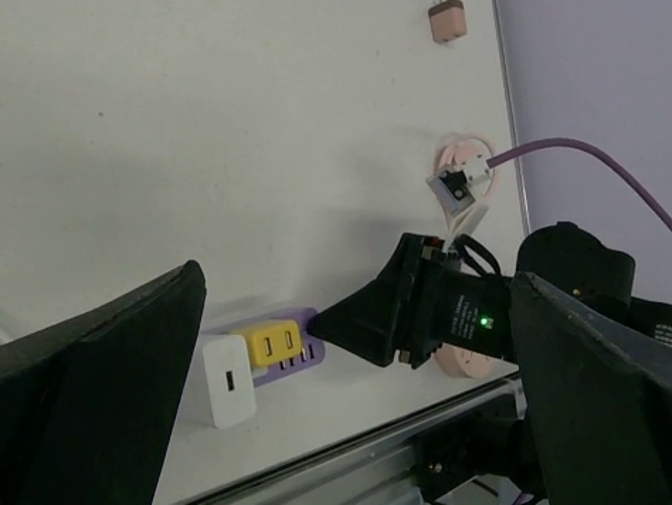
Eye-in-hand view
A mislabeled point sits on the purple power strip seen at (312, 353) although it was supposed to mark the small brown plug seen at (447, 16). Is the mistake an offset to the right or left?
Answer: left
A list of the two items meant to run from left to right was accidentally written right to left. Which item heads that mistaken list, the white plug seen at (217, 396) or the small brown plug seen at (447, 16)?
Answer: the small brown plug
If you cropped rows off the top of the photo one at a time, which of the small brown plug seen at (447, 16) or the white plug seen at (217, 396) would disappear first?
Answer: the small brown plug
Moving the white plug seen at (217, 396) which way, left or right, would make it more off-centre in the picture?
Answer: left
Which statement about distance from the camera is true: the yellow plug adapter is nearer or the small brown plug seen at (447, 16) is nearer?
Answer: the yellow plug adapter is nearer
